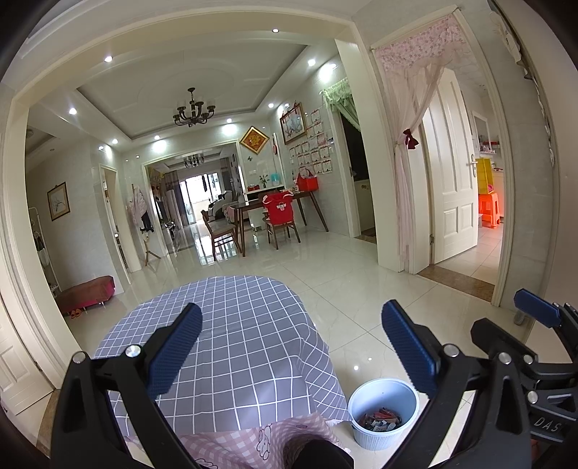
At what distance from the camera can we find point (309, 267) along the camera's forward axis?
91.74 inches

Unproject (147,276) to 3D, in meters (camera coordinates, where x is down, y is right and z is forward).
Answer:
(0.593, -2.343, 3.068)

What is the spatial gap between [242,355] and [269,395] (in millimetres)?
96

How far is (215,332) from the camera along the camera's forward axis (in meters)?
0.413

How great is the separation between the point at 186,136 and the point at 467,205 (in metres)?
4.842

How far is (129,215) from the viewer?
11.574 feet

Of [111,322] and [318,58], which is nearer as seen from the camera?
[111,322]

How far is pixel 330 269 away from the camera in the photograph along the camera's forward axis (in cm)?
218.7

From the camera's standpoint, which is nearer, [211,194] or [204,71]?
[204,71]

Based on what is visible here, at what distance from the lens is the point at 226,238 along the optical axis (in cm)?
343.5

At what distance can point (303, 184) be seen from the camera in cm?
343.8

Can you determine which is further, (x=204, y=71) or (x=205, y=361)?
(x=204, y=71)

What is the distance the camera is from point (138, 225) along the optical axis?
141.61 inches

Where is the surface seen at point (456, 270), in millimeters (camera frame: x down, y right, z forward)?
(262, 1464, 1551)

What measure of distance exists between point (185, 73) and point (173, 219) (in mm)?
3563

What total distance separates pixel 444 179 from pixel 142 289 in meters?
3.811

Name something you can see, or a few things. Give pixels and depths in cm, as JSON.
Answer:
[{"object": "cloth-covered table", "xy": [230, 324], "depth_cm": 43.6}, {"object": "glossy tiled floor", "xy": [361, 288], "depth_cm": 172.0}, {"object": "white ribbed bin", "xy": [384, 411], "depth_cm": 62.4}, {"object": "dining table", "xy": [245, 206], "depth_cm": 313.3}]

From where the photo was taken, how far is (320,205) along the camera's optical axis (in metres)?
3.507
